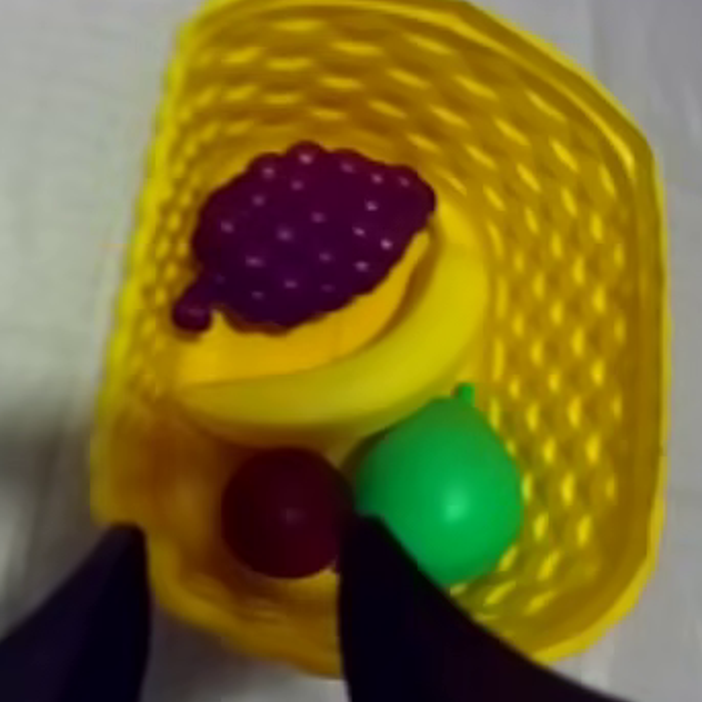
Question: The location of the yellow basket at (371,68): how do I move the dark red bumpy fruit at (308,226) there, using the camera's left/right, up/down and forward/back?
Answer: Right by 0.025 m, up by 0.064 m and forward by 0.006 m

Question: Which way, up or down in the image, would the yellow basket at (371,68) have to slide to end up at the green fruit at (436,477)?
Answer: Down

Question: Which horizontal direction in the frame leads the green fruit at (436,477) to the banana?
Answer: Left

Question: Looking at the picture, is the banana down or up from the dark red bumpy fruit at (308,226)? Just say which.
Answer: Down

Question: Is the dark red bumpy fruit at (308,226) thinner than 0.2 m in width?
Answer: Yes

